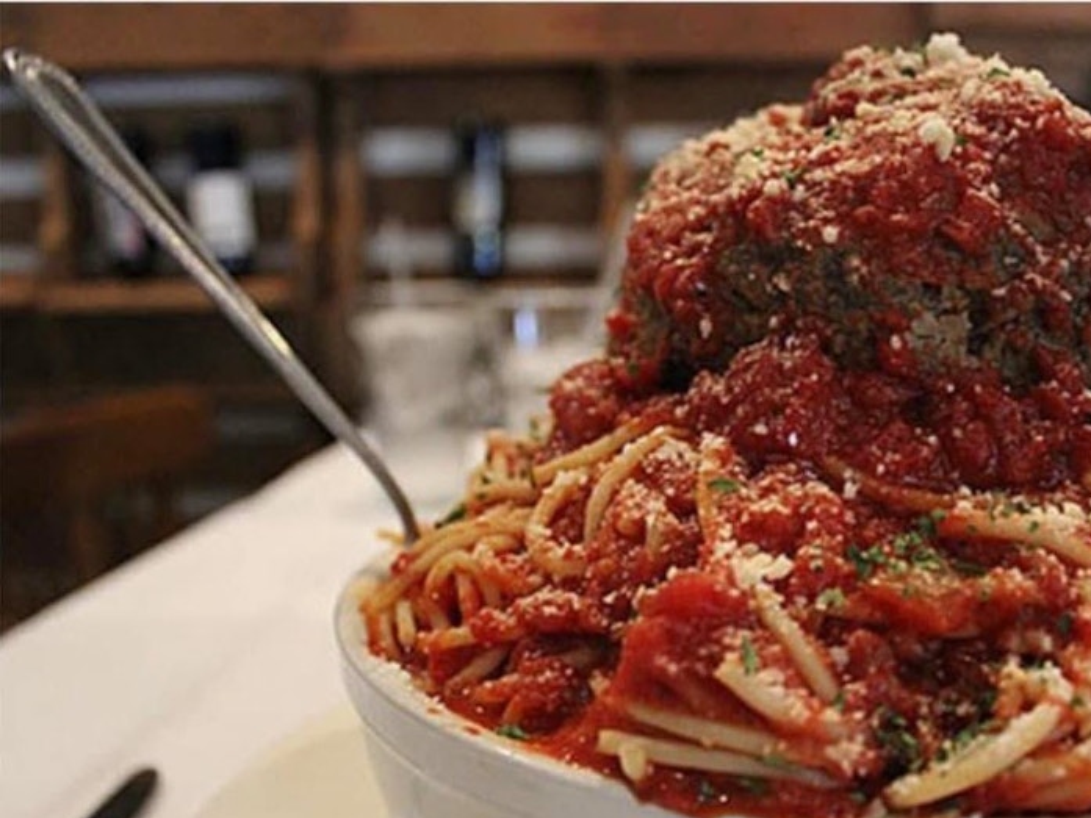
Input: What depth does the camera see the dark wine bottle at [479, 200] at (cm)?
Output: 424.2 centimeters
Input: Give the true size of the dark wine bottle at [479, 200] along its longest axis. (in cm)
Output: 29.0 centimeters
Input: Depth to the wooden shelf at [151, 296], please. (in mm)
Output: 4211 millimeters
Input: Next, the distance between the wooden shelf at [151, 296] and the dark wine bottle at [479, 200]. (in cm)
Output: 62.7 centimeters
